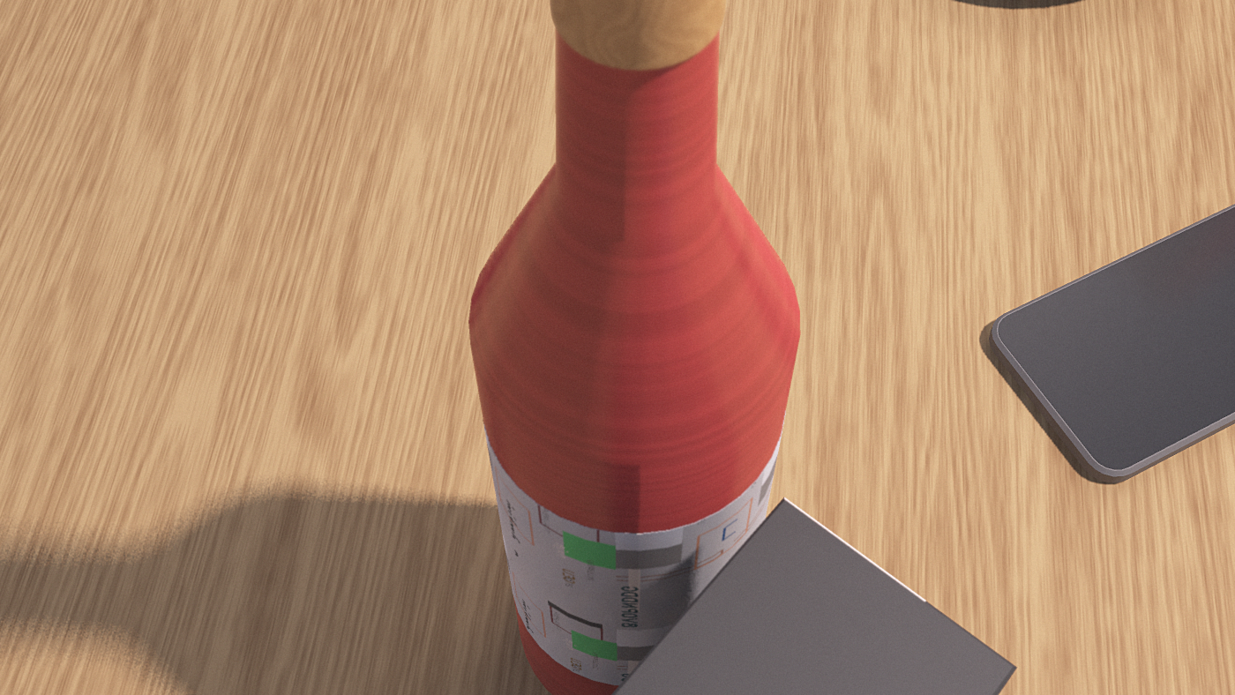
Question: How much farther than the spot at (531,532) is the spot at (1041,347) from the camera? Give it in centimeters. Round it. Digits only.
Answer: 17

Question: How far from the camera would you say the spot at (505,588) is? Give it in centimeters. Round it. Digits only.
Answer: 49

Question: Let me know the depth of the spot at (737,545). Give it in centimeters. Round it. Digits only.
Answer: 38

